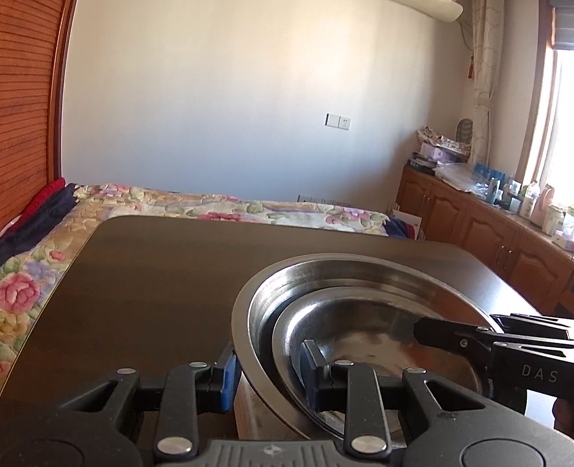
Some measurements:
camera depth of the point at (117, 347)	225 millimeters
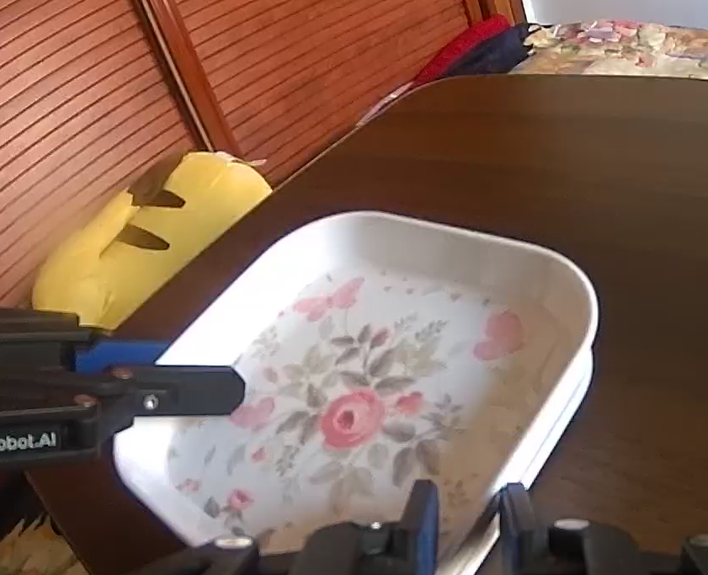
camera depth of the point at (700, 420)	178 millimeters
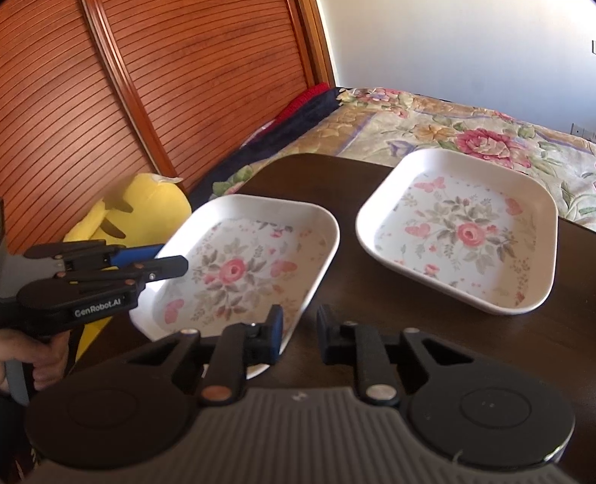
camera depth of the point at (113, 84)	464 millimeters
